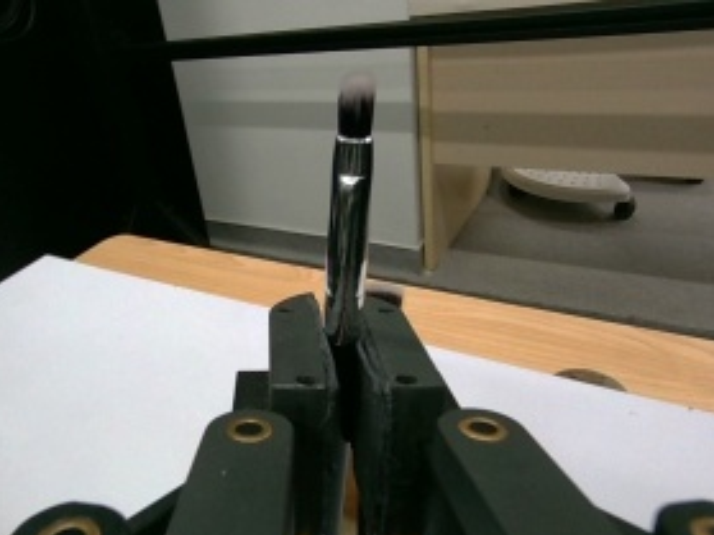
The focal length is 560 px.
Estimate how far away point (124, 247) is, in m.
0.66
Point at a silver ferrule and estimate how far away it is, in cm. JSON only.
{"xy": [354, 152], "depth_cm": 8.3}
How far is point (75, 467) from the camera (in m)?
0.35
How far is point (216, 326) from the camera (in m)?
0.46
